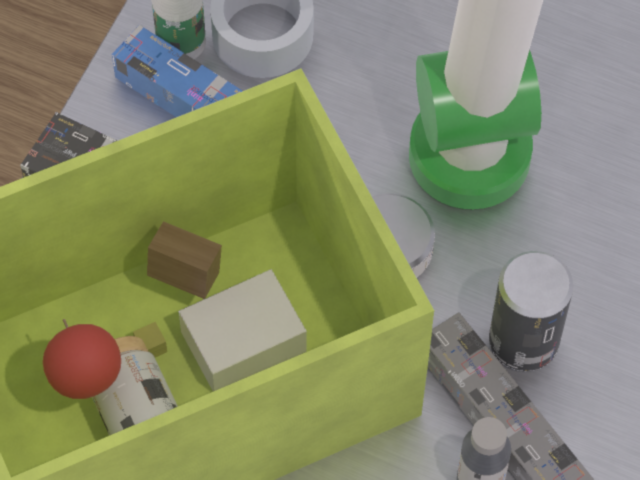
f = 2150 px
Query: What's the camera's distance to the block at (184,260)? Report lengths in m.
Result: Approximately 1.93 meters.
Query: What's the 3D distance the box at (243,330) to the bottle at (485,451)? Report lengths in m.
Result: Approximately 0.26 meters.
Query: How far from point (247,194) is point (266,235)? Report lengths in m.
Result: Approximately 0.06 meters.
Query: Along the viewing direction, how far away is point (291,7)? Report lengths in m.
Result: Approximately 2.16 meters.
